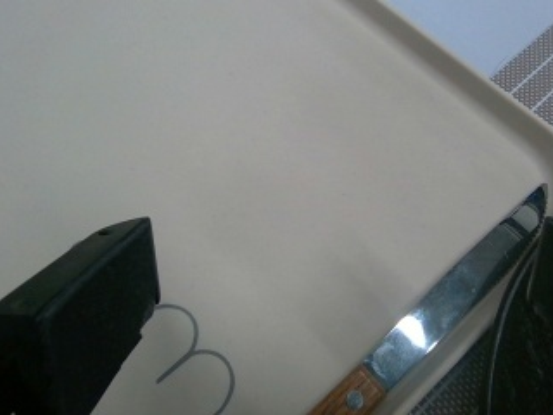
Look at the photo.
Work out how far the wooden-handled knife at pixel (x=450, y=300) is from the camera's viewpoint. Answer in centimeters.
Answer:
13.6 cm
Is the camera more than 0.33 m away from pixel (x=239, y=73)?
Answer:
No
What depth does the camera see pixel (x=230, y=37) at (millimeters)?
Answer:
197 mm
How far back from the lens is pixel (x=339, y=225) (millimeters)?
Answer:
154 mm
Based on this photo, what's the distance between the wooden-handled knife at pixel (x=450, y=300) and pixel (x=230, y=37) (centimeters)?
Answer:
16.4 cm
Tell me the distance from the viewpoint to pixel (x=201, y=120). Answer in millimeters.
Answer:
180 mm
